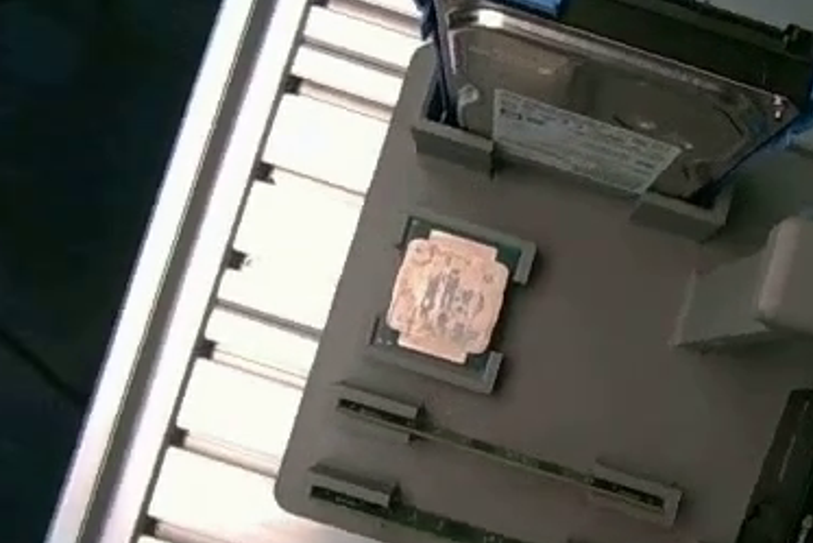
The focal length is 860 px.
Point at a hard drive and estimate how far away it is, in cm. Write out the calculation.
Location: (600, 77)
Endpoints: (419, 3), (795, 136)
Span in pixels = √((795 − 419)² + (136 − 3)²) = 399 px
Physical span ≈ 11.0 cm
Distance = focal length × physical span ÷ span in pixels = 860 × 11.0 ÷ 399 = 23.7 cm
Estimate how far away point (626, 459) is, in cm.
36.2
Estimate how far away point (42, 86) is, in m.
1.185
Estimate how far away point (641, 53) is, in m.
0.218
